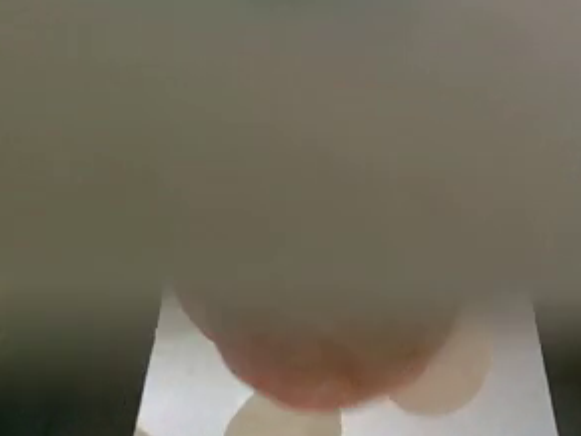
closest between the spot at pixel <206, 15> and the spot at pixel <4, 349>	the spot at pixel <4, 349>
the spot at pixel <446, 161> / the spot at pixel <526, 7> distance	1.5 inches
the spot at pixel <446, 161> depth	6.9 inches
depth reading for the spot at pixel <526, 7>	6.1 inches
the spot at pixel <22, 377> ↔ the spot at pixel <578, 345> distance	3.1 inches
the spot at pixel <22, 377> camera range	3.6 inches
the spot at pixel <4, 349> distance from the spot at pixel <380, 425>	5.2 inches
